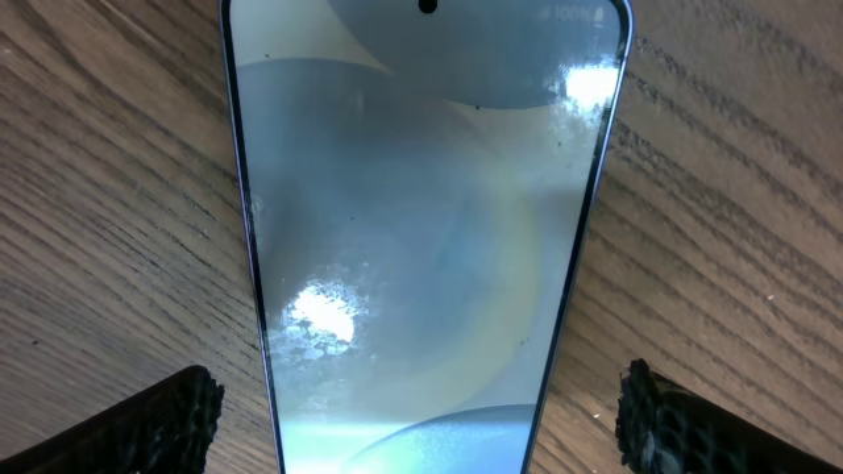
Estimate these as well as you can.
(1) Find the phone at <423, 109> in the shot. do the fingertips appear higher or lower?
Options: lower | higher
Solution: lower
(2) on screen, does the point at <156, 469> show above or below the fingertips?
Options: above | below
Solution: below
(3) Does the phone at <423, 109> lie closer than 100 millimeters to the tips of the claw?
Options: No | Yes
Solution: Yes
